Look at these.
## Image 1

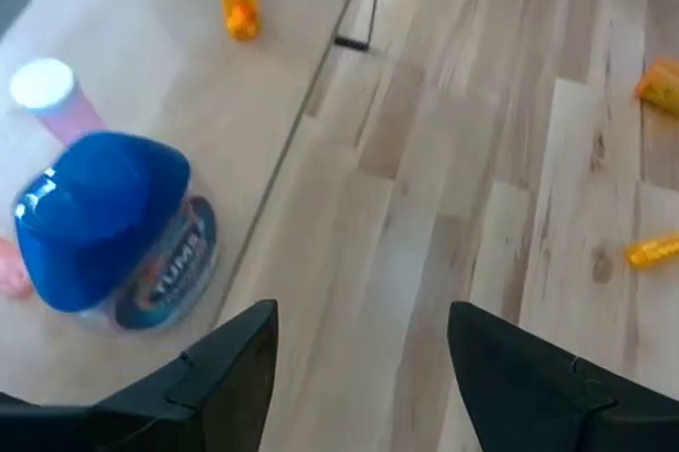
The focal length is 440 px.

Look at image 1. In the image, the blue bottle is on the left.
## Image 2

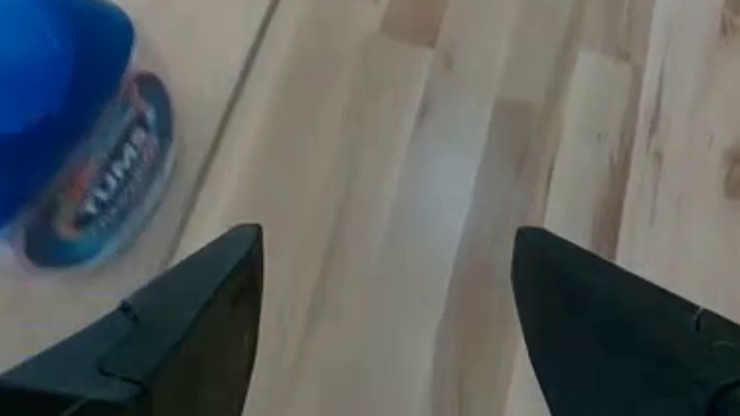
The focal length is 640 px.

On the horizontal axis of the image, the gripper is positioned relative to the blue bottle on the right.
